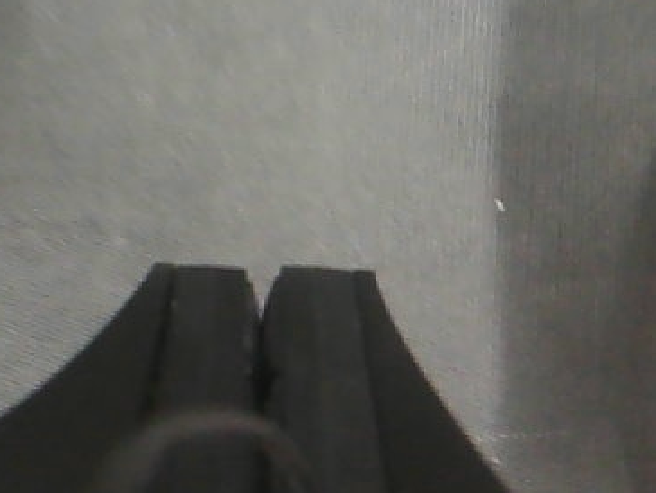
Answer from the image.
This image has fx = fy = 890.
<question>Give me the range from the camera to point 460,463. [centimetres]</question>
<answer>8.1 centimetres</answer>
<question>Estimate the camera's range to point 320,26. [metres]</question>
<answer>0.271 metres</answer>
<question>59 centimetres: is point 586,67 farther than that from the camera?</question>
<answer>No</answer>
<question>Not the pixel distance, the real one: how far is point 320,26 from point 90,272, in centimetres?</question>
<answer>10.3 centimetres</answer>
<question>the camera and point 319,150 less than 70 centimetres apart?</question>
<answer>Yes</answer>
